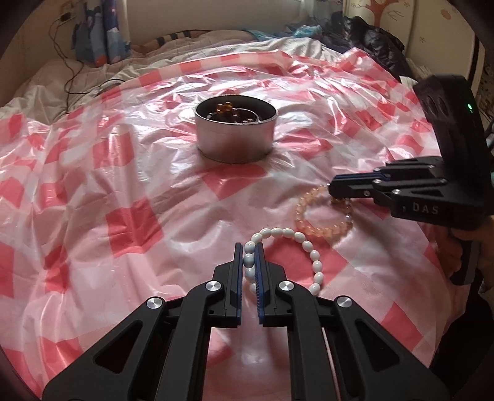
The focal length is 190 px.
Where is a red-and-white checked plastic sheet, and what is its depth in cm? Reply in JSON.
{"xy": [115, 215], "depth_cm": 15.6}
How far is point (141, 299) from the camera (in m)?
0.107
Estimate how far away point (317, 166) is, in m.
0.203
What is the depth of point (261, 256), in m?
0.105
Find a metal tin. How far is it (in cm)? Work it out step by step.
Location: (225, 142)
Endpoints: (196, 129), (274, 129)
Size in the image = 274 - 196 = 78 px
Physical size ~ 8.4 cm
Depth = focal length * physical size / size in the image = 190 * 8.4 / 78 = 20.5 cm
